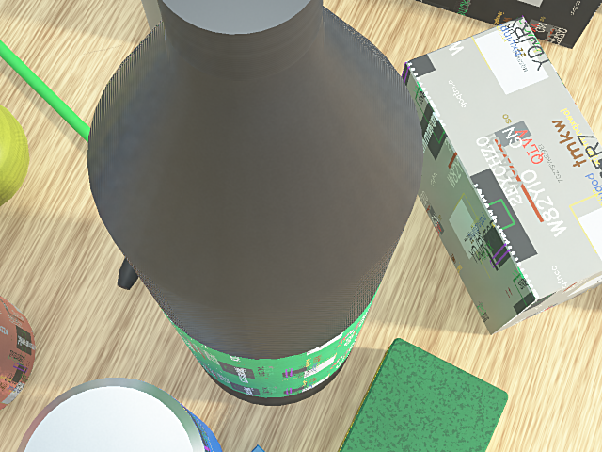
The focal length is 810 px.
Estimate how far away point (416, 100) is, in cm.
39.5
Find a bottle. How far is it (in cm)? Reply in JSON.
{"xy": [258, 185], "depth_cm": 17.0}
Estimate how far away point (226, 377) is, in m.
0.34
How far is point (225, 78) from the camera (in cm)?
14.7
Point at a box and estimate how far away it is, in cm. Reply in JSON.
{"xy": [508, 172], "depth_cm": 37.1}
